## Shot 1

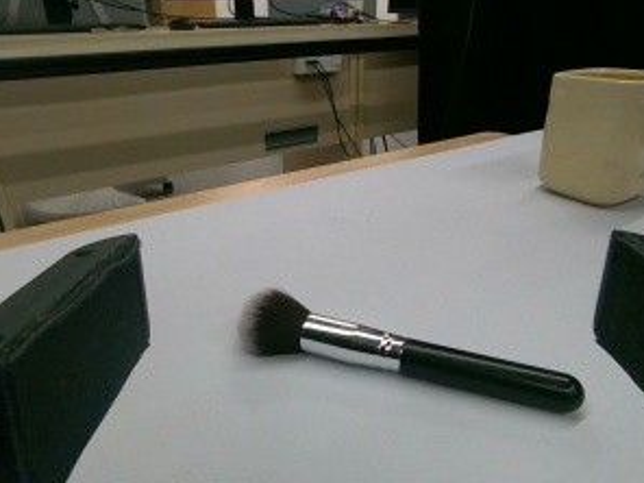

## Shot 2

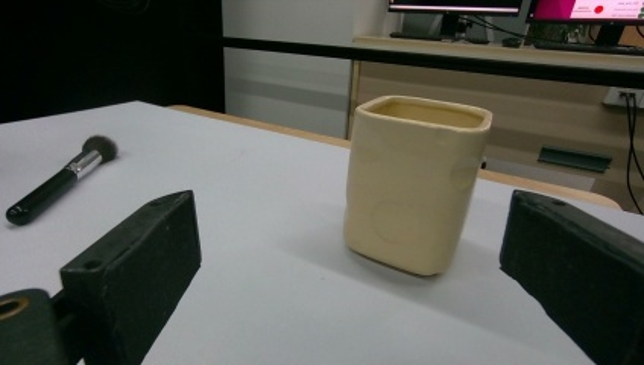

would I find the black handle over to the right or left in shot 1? right
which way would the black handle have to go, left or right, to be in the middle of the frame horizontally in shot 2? right
